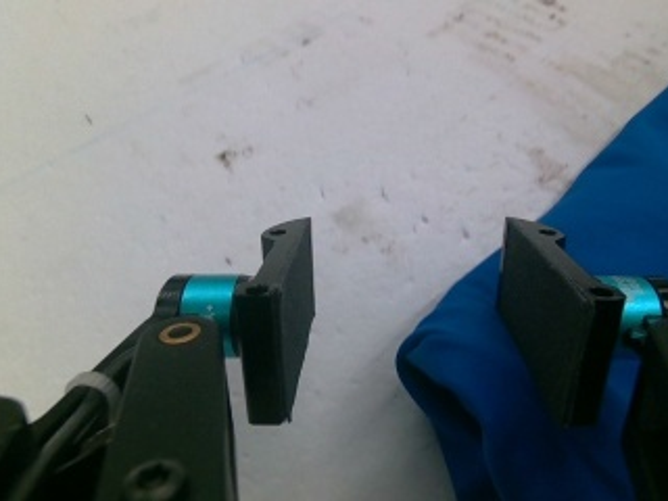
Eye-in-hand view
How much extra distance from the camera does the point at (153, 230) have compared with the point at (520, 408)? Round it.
Behind the point at (520, 408), at a greater camera distance, sits the point at (153, 230), by 6 cm.
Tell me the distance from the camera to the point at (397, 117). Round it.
The depth of the point at (397, 117) is 18 cm.
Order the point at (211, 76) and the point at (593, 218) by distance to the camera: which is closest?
From the camera's viewpoint, the closer of the point at (211, 76) and the point at (593, 218) is the point at (593, 218).
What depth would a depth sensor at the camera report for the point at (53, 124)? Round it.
The point at (53, 124) sits 18 cm from the camera.
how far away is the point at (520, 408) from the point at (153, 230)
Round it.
Taking depth into account, the point at (153, 230) and the point at (520, 408) are 12 cm apart.
